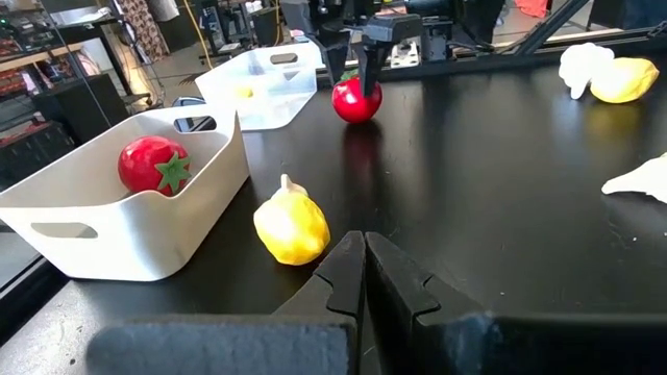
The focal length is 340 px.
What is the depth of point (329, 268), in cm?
7.7
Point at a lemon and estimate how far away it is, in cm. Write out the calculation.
Position in the image: (623, 78)
Opposite edges: (624, 58), (624, 102)
Span in pixels = 102 - 58 = 44 px
True span ≈ 5.0 cm
Depth = focal length * true span / span in pixels = 340 * 5.0 / 44 = 38.6 cm
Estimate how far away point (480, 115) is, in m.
0.428
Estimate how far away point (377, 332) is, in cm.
8.6
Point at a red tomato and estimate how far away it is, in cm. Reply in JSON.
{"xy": [153, 160], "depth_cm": 33.5}
